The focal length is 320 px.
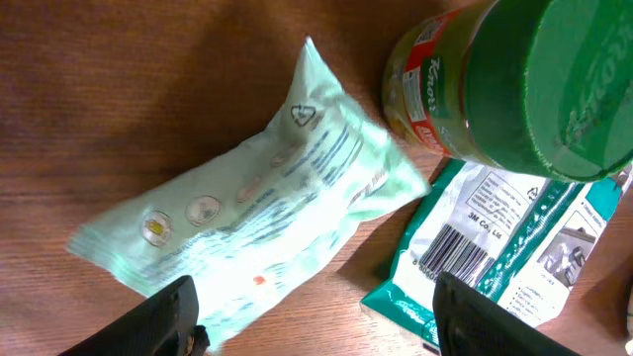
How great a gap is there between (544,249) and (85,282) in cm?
25.3

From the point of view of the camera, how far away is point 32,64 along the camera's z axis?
0.124m

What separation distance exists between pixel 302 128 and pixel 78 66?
9.5cm

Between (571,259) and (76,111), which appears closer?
(76,111)

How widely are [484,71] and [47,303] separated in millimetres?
200

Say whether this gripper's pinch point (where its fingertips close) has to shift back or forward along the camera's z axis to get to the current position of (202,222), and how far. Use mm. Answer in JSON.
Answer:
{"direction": "forward", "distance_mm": 29}

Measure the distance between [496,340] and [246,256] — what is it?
0.307 ft

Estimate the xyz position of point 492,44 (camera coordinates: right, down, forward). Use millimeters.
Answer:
(54, -41, 97)

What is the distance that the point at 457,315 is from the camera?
8.0 cm

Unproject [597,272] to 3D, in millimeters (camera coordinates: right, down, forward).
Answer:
(221, 73, 249)

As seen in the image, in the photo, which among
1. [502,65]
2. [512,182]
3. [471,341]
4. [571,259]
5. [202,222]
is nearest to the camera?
[471,341]

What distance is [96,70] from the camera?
13.0 centimetres

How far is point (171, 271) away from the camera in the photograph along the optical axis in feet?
0.417

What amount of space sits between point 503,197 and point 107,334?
0.194 m

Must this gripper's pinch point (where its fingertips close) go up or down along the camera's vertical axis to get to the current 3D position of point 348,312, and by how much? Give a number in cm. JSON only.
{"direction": "down", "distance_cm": 4.5}

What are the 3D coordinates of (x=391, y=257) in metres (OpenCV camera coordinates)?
(0.044, 0.046, 0.189)

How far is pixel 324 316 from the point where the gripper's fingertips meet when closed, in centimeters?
10.1

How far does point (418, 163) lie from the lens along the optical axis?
0.182m

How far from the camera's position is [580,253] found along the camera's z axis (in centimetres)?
20.6

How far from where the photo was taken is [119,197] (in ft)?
0.469

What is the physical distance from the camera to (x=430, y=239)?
18.2 cm

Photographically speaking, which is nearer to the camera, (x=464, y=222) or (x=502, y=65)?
(x=502, y=65)

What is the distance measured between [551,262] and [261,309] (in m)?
0.181

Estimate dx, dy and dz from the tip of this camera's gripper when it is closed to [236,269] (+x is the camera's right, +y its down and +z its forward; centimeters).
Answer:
(-3.2, 0.4, 3.9)

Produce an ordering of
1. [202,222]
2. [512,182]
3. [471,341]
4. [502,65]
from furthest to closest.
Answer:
[512,182]
[202,222]
[502,65]
[471,341]

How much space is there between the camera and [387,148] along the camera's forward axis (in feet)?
0.466

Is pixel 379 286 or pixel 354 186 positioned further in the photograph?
pixel 379 286
